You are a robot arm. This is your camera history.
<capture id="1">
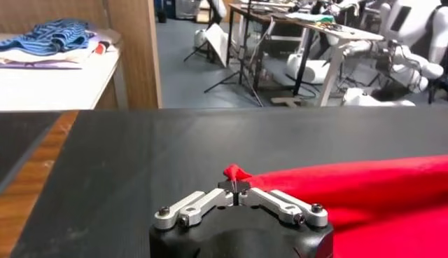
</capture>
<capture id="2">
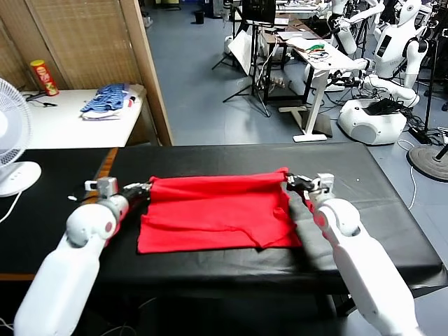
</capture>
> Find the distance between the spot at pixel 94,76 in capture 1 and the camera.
612 millimetres.
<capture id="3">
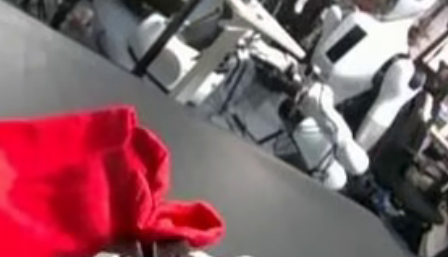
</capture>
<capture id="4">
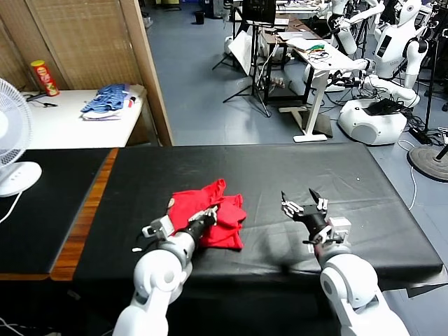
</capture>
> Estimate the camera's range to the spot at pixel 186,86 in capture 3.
1898 millimetres.
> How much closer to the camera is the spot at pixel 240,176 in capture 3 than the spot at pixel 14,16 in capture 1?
307 millimetres.
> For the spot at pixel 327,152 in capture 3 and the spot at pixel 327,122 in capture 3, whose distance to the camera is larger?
The spot at pixel 327,152 in capture 3.
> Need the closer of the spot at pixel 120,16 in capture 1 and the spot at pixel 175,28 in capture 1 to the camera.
The spot at pixel 120,16 in capture 1.
